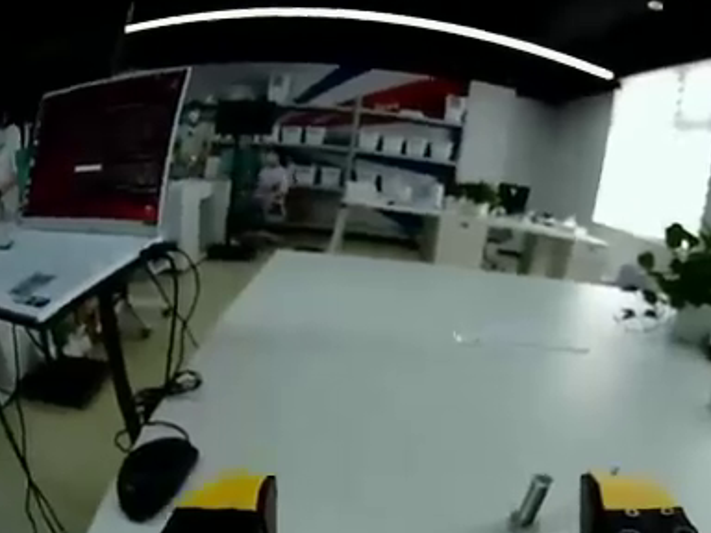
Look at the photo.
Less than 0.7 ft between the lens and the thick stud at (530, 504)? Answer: No.
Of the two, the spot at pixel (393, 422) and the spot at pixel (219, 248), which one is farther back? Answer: The spot at pixel (219, 248).
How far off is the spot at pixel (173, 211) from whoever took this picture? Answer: 11.4 ft.
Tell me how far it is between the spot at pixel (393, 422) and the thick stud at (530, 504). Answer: 0.7 ft.
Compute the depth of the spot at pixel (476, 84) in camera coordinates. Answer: 17.9 ft.
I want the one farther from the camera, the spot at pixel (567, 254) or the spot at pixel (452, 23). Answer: The spot at pixel (452, 23).
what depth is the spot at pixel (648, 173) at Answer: 10.1 ft.
